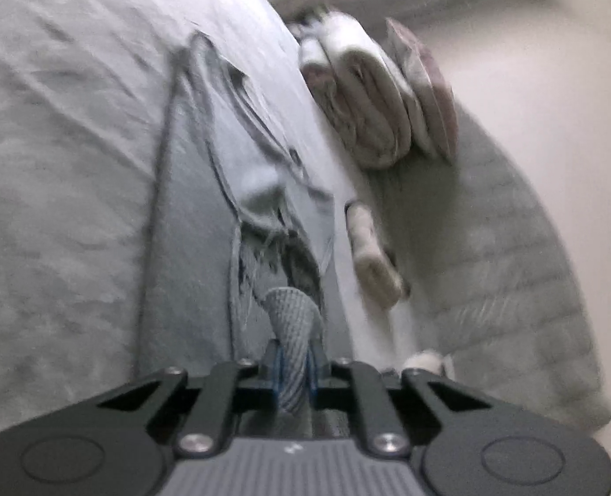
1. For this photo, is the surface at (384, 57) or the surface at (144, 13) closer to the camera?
surface at (144, 13)
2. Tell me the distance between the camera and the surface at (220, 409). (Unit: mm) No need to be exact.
69
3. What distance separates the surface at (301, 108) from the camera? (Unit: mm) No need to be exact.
688
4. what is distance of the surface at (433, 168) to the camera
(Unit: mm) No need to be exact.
1215
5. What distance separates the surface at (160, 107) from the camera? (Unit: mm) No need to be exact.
207
